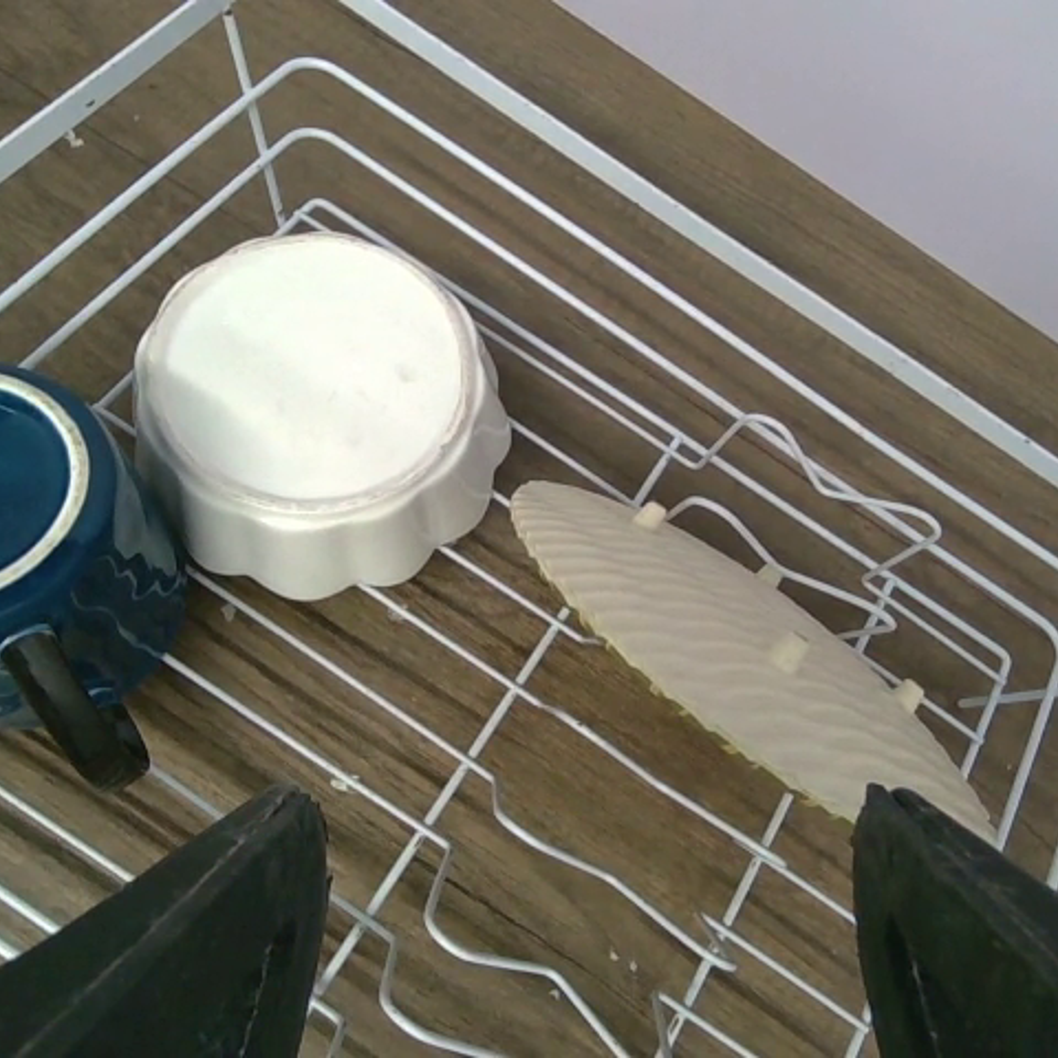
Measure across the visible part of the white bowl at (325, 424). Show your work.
Real span ≈ 13.1 cm
Edge pixels: (227, 255), (406, 576)
Apparent span = √((406 - 227)² + (576 - 255)²) = 368 px
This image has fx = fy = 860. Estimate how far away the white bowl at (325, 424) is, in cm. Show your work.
Depth = focal length · real span / apparent span = 860 · 13.1 / 368 = 30.6 cm
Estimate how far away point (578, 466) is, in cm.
36.5
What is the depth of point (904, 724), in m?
0.25
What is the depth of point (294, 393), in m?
0.29
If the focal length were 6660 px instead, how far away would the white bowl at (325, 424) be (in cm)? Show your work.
Depth = focal length · real span / apparent span = 6660 · 13.1 / 368 = 237.1 cm
